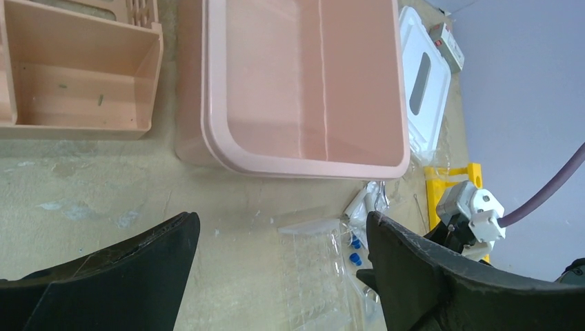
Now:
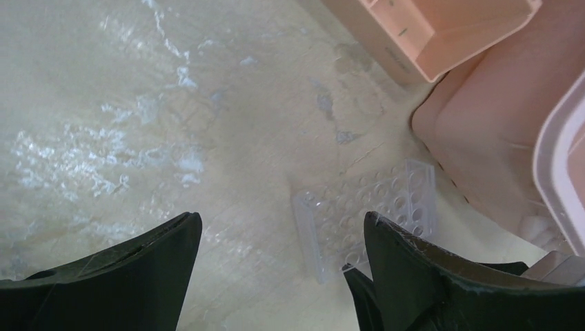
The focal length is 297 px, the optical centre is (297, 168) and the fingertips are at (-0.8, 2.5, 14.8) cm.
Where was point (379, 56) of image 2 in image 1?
[91, 138]
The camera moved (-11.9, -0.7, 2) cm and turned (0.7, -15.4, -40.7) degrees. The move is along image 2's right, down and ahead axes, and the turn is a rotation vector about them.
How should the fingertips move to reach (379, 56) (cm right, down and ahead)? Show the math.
Same point in image 1: (91, 138)
Lens distortion: small
Without the rotation = (91, 138) rotated by (-0.7, 15.4, 40.7) degrees = (245, 57)
Parallax in x = 245 - 379 = -134 px
Pixels from centre = 245 - 297 = -52 px
Depth = (focal length * move right - pixels from centre * move ahead) / parallax = (297 * (-11.9) - (-52) * 2) / (-134) = (-3534.3 - (-104)) / (-134) = -3430.3 / (-134) = 25.6 cm
Right of the camera = (x - centre x) * depth / focal length = (379 - 297) * 25.6 / 297 = 7.1 cm
Down from the camera = (y - centre y) * depth / focal length = (56 - 168) * 25.6 / 297 = -9.7 cm
From the fingertips = (right, down, depth) - fingertips = (7.1, -9.7, 25.6) - (-0.8, 2.5, 14.8) = (7.9, -12.2, 10.8) cm
Is that point where the fingertips would close? no
